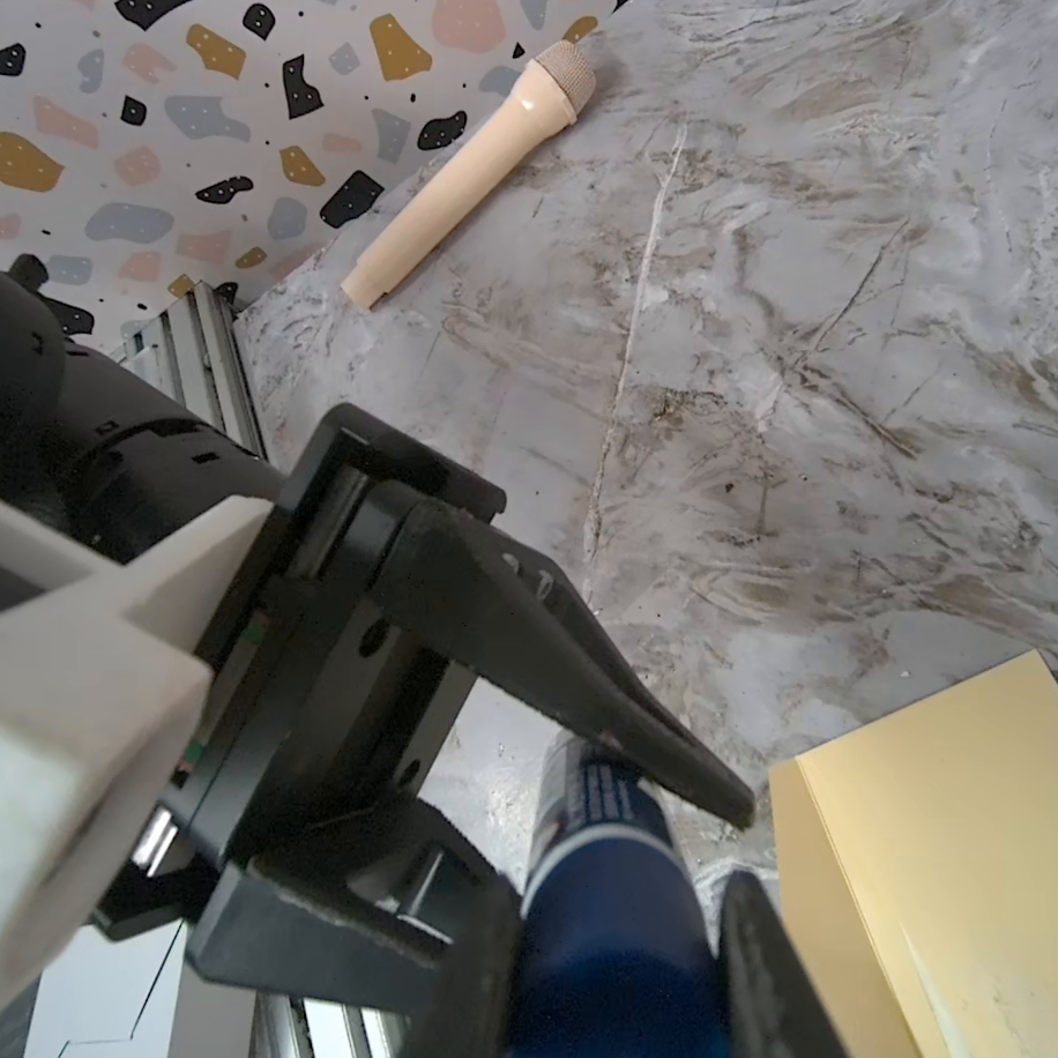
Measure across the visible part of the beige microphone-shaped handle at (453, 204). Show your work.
Actual span ≈ 23.3 cm
Edge pixels: (362, 308), (584, 56)
Apparent span = √((584 − 362)² + (308 − 56)²) = 336 px
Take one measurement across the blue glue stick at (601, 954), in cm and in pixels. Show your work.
Actual span ≈ 2.1 cm
Edge pixels: (519, 954), (716, 954)
Apparent span = 716 − 519 = 197 px
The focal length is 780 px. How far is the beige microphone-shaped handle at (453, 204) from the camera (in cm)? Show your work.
Depth = focal length × actual span ÷ apparent span = 780 × 23.3 ÷ 336 = 54.1 cm
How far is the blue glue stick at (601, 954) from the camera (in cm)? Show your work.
Depth = focal length × actual span ÷ apparent span = 780 × 2.1 ÷ 197 = 8.3 cm
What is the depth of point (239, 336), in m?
0.636
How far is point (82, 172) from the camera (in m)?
0.595
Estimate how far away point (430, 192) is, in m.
0.563
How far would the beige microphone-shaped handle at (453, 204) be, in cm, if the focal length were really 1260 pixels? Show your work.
Depth = focal length × actual span ÷ apparent span = 1260 × 23.3 ÷ 336 = 87.4 cm
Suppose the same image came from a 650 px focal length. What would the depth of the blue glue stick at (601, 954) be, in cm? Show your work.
Depth = focal length × actual span ÷ apparent span = 650 × 2.1 ÷ 197 = 6.9 cm
